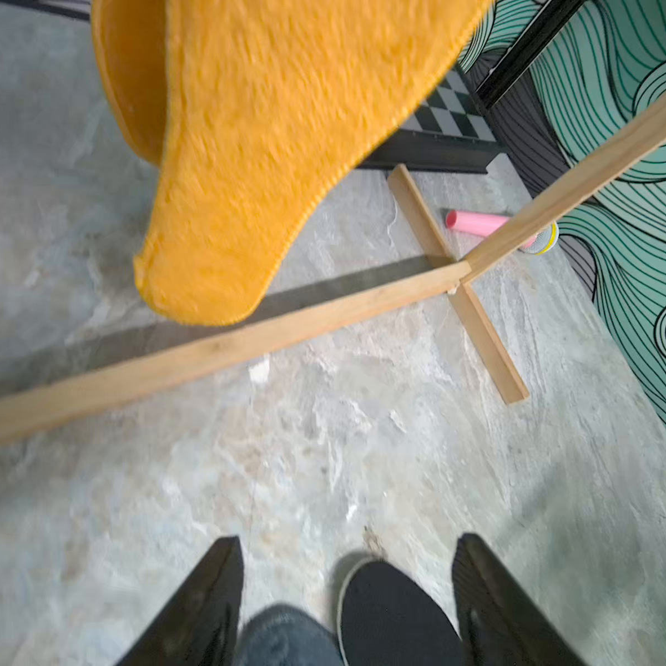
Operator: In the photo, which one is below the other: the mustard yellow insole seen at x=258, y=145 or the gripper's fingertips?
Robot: The gripper's fingertips appear below the mustard yellow insole seen at x=258, y=145 in the photo.
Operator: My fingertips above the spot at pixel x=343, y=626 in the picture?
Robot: Yes.
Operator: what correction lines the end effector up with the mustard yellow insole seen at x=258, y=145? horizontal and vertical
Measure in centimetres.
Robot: Jog 2.9 centimetres to the left and 8.6 centimetres up.
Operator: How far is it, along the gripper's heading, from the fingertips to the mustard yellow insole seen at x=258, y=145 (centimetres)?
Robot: About 7.6 centimetres along the axis.
